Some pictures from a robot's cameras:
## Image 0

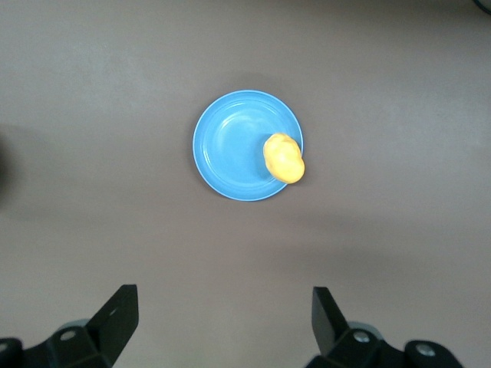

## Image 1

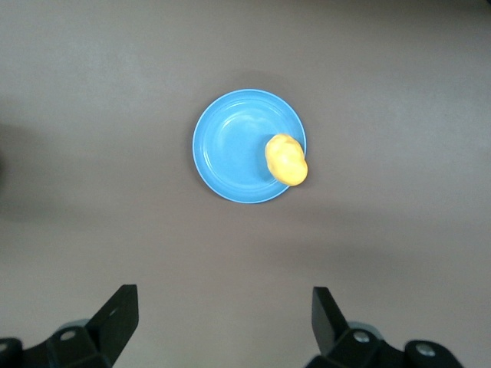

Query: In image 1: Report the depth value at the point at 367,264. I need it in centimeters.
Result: 58.7 cm from the camera.
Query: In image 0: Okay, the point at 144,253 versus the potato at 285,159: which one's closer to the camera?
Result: Going with the potato at 285,159.
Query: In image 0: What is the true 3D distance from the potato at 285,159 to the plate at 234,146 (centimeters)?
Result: Roughly 10.5 cm in a straight line.
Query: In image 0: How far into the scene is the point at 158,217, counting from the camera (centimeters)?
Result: Approximately 57.4 cm.
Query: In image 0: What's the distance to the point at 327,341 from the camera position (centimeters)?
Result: Roughly 11.9 cm from the viewpoint.
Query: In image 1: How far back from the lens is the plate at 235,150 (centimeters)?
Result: I'd say 53.8 cm.
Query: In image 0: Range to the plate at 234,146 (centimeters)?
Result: It's roughly 55.3 cm from the lens.
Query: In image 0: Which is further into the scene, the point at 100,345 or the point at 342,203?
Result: The point at 342,203 is further.
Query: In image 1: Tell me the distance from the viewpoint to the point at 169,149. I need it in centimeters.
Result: Roughly 54.0 cm.
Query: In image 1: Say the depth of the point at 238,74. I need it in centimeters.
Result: About 52.2 cm.
